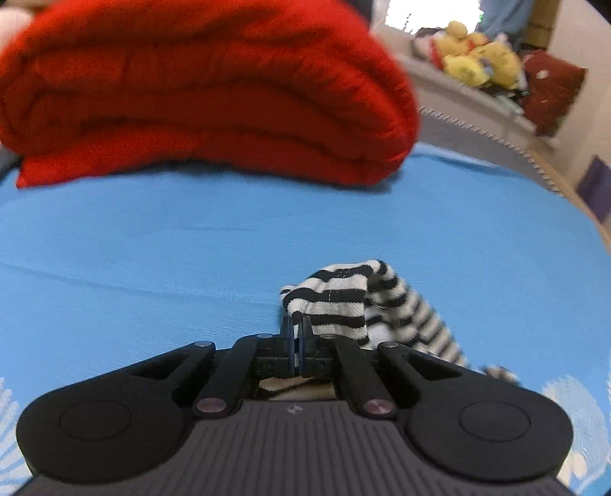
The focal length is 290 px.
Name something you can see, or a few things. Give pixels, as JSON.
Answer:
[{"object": "striped garment", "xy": [336, 301]}]

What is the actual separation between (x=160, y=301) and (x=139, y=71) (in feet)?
0.71

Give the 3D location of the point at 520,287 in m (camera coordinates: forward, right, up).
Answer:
(0.313, 0.318, -0.048)

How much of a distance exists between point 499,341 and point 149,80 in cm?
45.6

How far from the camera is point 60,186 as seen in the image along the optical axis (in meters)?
0.29

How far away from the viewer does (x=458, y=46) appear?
69.8 centimetres

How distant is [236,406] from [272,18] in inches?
10.66

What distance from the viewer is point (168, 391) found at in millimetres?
61

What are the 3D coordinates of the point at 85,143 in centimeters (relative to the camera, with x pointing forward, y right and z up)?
(25.3, -25.8, 13.4)

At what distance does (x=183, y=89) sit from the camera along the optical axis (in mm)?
222

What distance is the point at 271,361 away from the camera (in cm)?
9.8

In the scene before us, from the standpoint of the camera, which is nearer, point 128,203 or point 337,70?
point 337,70

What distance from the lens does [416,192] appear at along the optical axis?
40.9cm

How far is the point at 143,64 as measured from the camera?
0.19 meters

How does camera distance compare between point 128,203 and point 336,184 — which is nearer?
point 128,203

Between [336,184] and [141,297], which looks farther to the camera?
[336,184]

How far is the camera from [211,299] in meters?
0.24

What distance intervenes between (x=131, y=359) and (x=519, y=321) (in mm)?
424
